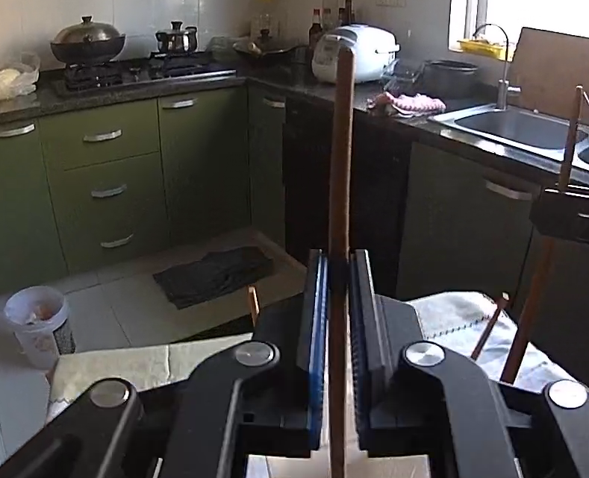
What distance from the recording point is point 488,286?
3.679ft

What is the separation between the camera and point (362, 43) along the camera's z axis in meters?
1.518

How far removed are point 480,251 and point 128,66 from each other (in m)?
1.575

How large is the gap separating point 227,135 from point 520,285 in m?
1.288

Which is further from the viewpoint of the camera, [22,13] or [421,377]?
[22,13]

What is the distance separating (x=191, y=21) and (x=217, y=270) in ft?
3.954

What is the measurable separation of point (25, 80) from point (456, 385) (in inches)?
74.91

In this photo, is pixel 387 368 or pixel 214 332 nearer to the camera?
pixel 387 368

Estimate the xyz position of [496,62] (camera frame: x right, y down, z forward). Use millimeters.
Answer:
(717, -611, 1432)

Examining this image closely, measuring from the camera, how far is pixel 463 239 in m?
1.140

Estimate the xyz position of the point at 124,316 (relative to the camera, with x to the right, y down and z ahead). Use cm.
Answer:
(-65.5, 31.8, 168.3)

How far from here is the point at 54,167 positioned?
1497mm

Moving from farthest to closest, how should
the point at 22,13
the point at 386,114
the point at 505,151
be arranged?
the point at 22,13
the point at 386,114
the point at 505,151

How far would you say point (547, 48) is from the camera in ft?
4.069

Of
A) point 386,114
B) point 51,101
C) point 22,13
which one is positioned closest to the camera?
point 386,114

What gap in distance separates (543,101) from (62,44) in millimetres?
1743

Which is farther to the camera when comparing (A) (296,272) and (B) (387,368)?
(A) (296,272)

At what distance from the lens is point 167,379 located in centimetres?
51.2

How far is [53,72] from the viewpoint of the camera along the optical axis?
1768 mm

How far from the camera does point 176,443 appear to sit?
0.065m

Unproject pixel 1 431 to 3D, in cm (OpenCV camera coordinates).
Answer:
(-88.6, 62.7, 110.4)

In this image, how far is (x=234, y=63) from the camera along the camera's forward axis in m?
1.931

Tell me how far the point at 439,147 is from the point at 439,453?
1.128 m
